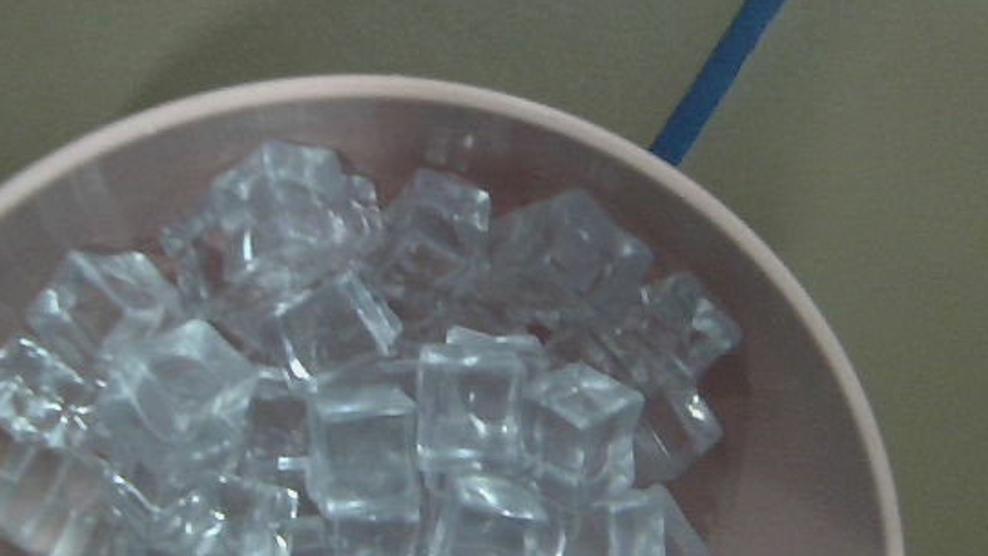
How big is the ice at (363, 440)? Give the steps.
Real size: about 2.9 cm
Edges: (363, 387), (363, 516)
Size in pixels = 516 - 387 = 129 px
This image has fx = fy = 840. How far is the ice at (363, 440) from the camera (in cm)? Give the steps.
Depth = focal length * real size / size in pixels = 840 * 2.9 / 129 = 18.9 cm
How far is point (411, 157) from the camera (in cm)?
18.1
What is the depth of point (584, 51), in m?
0.239
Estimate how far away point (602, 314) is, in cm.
18.4
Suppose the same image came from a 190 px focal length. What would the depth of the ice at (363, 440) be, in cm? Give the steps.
Depth = focal length * real size / size in pixels = 190 * 2.9 / 129 = 4.3 cm
